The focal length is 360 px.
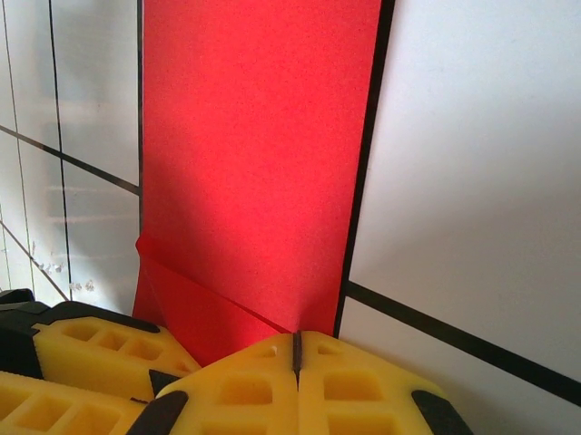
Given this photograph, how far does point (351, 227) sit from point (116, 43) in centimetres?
12.8

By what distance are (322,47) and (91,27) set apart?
0.435ft

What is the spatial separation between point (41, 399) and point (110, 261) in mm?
97

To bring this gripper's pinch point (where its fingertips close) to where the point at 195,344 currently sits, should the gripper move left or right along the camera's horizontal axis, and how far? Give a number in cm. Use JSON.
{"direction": "left", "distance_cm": 3.7}

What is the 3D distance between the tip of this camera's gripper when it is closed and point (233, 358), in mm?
23

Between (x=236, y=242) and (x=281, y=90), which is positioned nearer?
(x=281, y=90)

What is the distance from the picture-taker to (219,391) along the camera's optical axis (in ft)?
0.220

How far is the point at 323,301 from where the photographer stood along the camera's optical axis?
8.9 cm

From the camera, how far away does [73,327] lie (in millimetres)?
125

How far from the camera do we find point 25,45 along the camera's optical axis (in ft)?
0.739

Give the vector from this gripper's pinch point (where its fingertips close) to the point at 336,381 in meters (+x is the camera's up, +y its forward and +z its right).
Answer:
(0.003, -0.022, 0.007)

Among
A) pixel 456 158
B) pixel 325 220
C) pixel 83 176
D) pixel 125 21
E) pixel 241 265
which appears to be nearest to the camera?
pixel 456 158

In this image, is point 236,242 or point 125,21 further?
point 125,21

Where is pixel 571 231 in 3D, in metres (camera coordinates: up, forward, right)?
(-0.002, 0.055, 0.043)

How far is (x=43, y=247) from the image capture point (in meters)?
0.269

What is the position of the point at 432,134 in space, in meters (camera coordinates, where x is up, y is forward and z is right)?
(0.016, 0.066, 0.026)

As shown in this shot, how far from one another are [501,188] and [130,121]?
0.448ft

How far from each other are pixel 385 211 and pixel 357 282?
18mm

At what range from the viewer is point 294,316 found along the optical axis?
97 mm

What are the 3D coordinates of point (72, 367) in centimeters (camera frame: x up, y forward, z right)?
(-4.8, 11.6, -7.1)

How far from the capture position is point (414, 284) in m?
0.073

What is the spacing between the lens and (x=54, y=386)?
96 mm

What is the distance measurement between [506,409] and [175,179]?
0.113 metres

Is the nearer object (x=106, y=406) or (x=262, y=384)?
(x=262, y=384)

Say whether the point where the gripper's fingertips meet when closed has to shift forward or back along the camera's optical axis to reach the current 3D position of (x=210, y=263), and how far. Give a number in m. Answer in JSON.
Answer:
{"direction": "forward", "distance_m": 0.027}

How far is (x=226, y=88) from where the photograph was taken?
0.334 ft

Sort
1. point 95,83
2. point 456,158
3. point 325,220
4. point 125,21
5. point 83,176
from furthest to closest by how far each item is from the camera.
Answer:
point 83,176, point 95,83, point 125,21, point 325,220, point 456,158
